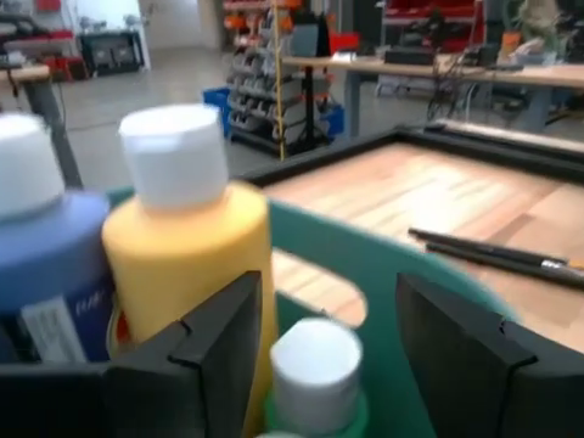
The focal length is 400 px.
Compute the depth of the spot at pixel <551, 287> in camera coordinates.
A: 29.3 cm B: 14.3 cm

A

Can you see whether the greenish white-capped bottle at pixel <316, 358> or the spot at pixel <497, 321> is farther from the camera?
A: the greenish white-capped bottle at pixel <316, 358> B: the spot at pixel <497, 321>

A

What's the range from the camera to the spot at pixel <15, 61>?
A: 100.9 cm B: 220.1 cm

B

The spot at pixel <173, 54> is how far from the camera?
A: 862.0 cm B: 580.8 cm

B

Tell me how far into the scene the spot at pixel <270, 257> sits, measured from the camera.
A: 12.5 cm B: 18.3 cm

A

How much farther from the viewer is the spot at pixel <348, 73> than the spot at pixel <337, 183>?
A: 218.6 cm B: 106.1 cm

A

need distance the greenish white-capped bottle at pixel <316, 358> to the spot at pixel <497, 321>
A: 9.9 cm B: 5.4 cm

B

